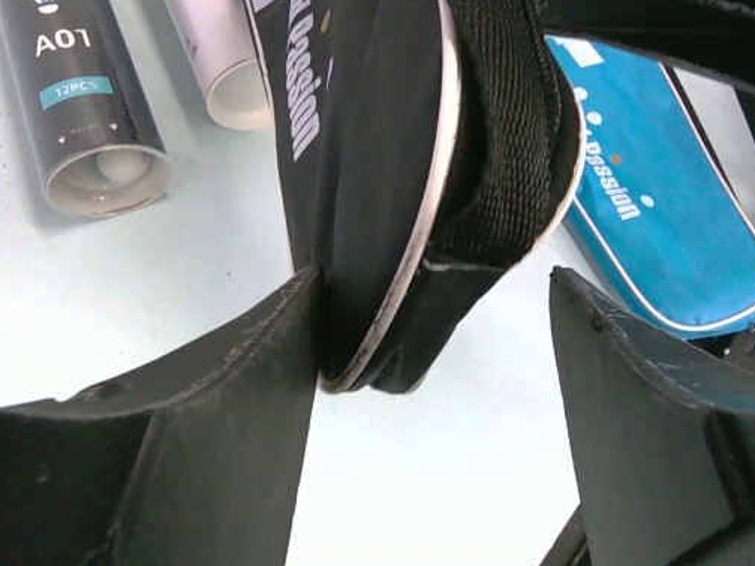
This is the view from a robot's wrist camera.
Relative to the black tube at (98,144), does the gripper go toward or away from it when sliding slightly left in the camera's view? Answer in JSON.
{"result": "toward"}
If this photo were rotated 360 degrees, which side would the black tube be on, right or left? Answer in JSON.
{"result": "left"}
